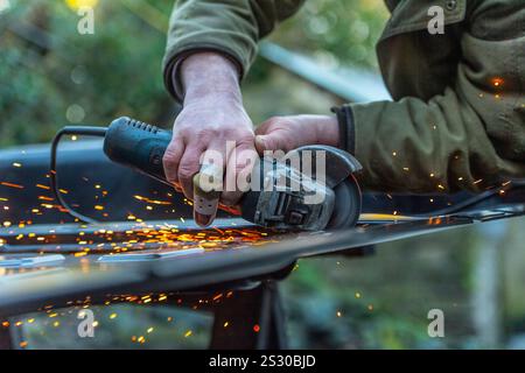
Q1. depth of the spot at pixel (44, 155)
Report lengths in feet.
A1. 5.4 feet.

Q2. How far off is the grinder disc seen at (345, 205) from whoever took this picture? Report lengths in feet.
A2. 4.5 feet.

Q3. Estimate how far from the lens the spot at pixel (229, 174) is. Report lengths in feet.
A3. 4.5 feet.

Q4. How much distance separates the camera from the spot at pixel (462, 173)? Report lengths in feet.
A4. 4.8 feet.

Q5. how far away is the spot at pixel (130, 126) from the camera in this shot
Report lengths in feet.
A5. 4.8 feet.

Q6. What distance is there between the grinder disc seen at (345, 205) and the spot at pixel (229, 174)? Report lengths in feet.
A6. 0.5 feet.

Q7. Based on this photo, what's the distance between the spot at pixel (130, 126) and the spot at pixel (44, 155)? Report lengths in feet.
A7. 0.8 feet.

